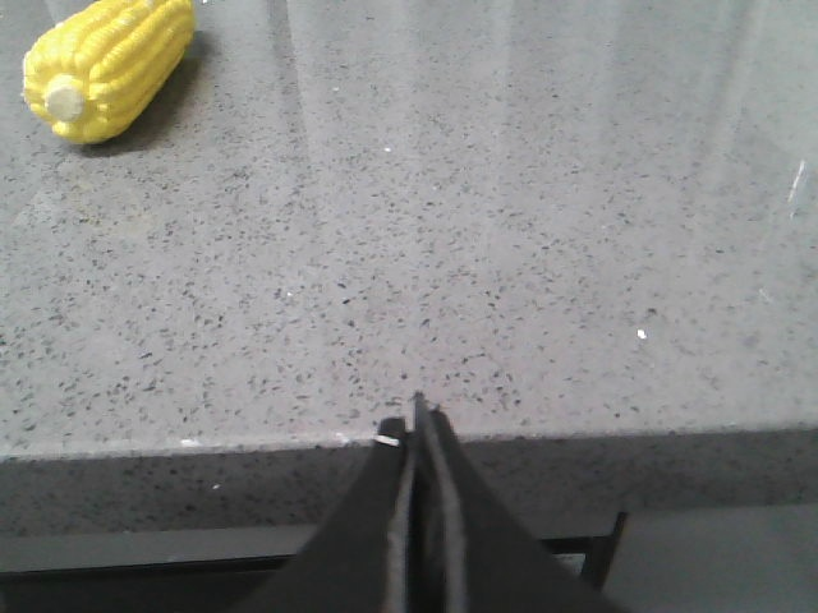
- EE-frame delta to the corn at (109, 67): left: 13.3 centimetres; up: 6.6 centimetres; forward: 19.4 centimetres
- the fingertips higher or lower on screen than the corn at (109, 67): lower
